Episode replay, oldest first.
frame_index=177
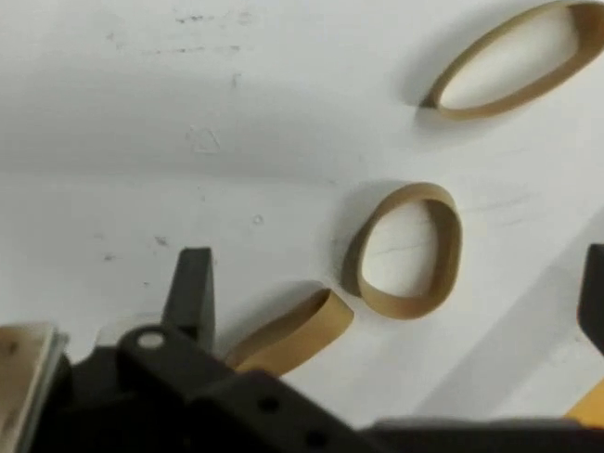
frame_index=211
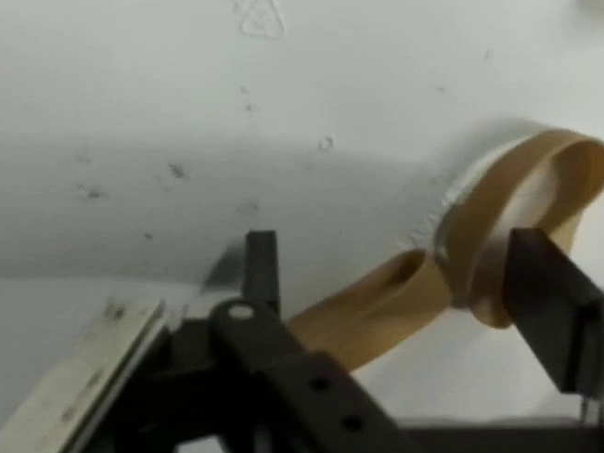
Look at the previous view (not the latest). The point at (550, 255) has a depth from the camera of 23 cm.
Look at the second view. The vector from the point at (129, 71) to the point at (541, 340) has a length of 11 cm.
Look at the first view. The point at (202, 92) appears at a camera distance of 22 cm.
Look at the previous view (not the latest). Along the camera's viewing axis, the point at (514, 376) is 26 cm out.
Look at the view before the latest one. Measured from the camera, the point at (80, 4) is 21 cm away.
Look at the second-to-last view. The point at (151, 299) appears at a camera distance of 25 cm.
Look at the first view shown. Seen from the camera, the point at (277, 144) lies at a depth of 23 cm.
